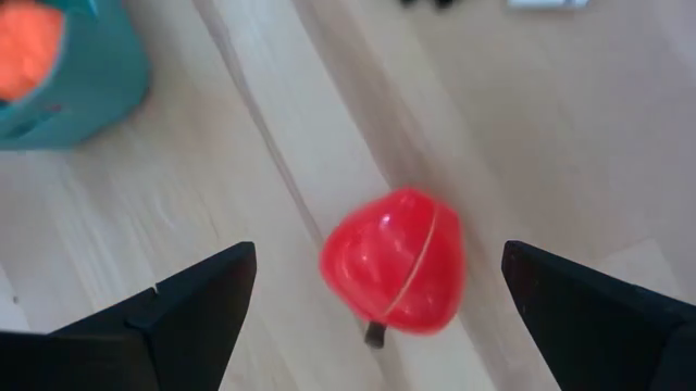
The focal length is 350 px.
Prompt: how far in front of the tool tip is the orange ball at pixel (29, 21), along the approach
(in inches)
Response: About 3.4 in.

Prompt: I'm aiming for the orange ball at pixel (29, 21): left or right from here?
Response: Left.

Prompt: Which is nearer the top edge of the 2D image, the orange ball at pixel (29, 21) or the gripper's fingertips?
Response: The orange ball at pixel (29, 21).

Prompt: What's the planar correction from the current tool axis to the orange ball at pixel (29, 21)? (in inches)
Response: Left 6.4 in; up 3.1 in.

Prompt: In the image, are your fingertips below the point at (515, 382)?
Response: No.

